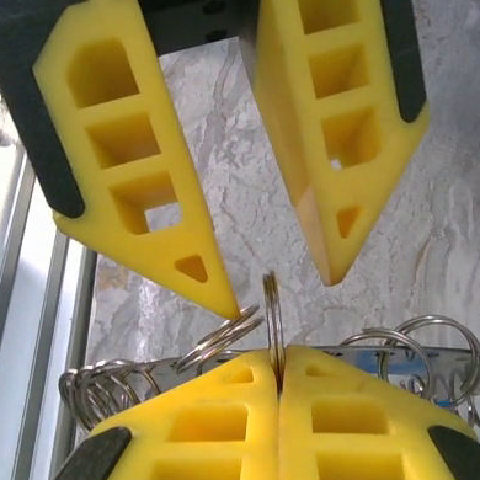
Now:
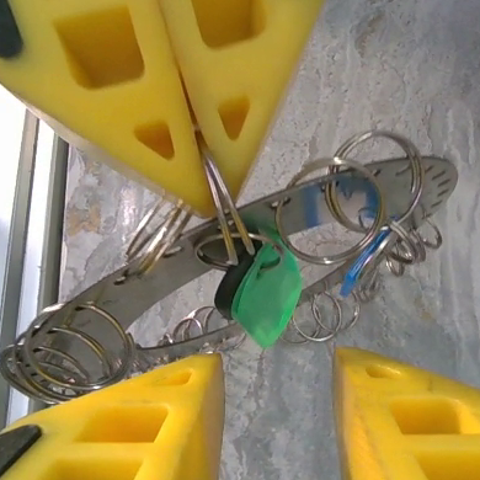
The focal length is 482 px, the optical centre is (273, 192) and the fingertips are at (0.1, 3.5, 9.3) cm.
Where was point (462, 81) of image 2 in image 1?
[463, 161]
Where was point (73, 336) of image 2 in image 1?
[119, 385]
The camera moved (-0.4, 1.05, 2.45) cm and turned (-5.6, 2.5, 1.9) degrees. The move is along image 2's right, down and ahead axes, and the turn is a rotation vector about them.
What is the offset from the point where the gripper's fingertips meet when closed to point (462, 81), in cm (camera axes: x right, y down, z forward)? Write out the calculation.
Same point in image 1: (463, 161)
Lens distortion: small
Without the rotation = (463, 161) rotated by (5.6, -2.5, -1.9) degrees = (439, 108)
Shift in y = 108 - 81 = 27 px
Pixels from centre = 108 - 192 = -84 px
Depth = (focal length × move down - pixels from centre × move ahead) / shift = (482 × 1.05 - (-84) × 2.45) / 27 = (506.1 - (-205.8)) / 27 = 711.9 / 27 = 26.4 cm
Right of the camera = (x - centre x) × depth / focal length = (462 - 273) × 26.4 / 482 = 10.4 cm
Down from the camera = (y - centre y) × depth / focal length = (81 - 192) × 26.4 / 482 = -6.1 cm
Offset = (right, down, depth) - fingertips = (10.4, -6.1, 26.4) - (0.1, 3.5, 9.3) = (10.3, -9.6, 17.1) cm
Would the fingertips close on that exact spot? no
